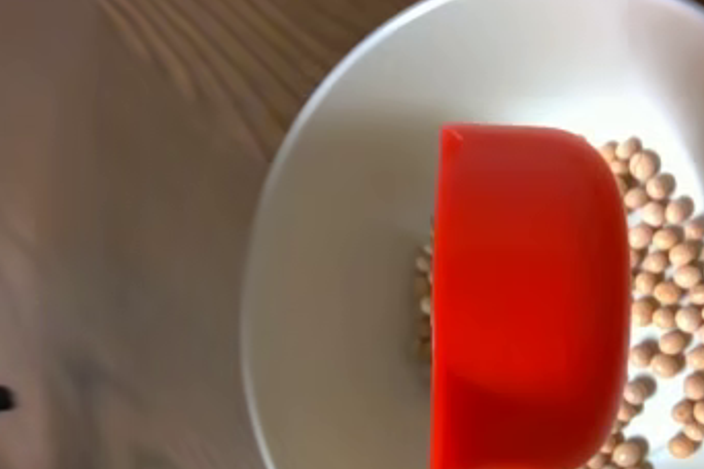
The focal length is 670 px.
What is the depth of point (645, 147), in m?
0.194
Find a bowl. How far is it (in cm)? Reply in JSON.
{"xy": [579, 50], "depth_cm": 15.8}
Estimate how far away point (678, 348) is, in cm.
19.1
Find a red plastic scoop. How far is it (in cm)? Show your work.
Position in the image: (534, 280)
Endpoints: (435, 343), (627, 348)
Span in the image = √((627 - 435)² + (348 - 343)²) = 192 px
Actual span ≈ 2.8 cm
Distance from the camera = focal length · actual span / span in the image = 670 · 2.8 / 192 = 9.8 cm
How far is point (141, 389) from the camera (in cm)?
42.8
